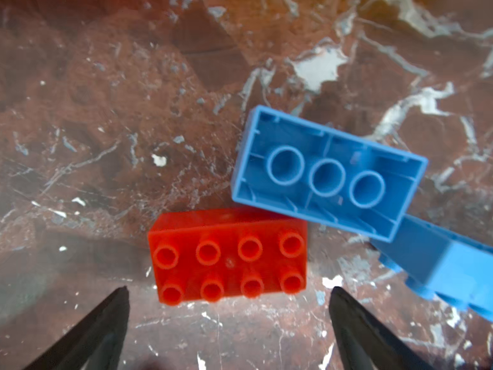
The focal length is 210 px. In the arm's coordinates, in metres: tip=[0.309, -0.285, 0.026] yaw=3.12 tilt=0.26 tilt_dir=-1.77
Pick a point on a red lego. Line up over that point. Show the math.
Red lego: pixel (224, 252)
Going straight down, the gripper lands at: (224, 276)
Offset right in the image ≈ -0.001 m
Offset up in the image ≈ 0.024 m
Image right, in the arm's axes = (cos(yaw), sin(yaw)) = (cos(3.12), sin(3.12)) = (-1.000, 0.022)
Image up, in the arm's axes = (-sin(yaw), cos(yaw)) = (-0.022, -1.000)
Move = offset right * image right + offset up * image up = -0.001 * (-1.000, 0.022) + 0.024 * (-0.022, -1.000) = (0.000, -0.024) m
Goal = tip + move = (0.309, -0.285) + (0.000, -0.024) = (0.309, -0.309) m
Distance to move = sqrt(0.000^2 + (-0.024)^2) = 0.024 m
Lined up already (within 0.02 m)? 0.024 >= 0.02, so no
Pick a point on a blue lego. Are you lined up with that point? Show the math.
Blue lego: pixel (313, 173)
Going straight down, the gripper lands at: (224, 276)
Offset right in the image ≈ 0.032 m
Offset up in the image ≈ 0.055 m
Image right, in the arm's axes = (cos(yaw), sin(yaw)) = (cos(3.12), sin(3.12)) = (-1.000, 0.022)
Image up, in the arm's axes = (-sin(yaw), cos(yaw)) = (-0.022, -1.000)
Move = offset right * image right + offset up * image up = 0.032 * (-1.000, 0.022) + 0.055 * (-0.022, -1.000) = (-0.033, -0.054) m
Goal = tip + move = (0.309, -0.285) + (-0.033, -0.054) = (0.276, -0.339) m
Distance to move = sqrt((-0.033)^2 + (-0.054)^2) = 0.063 m
Lined up (within 0.02 m)? 0.063 >= 0.02, so no
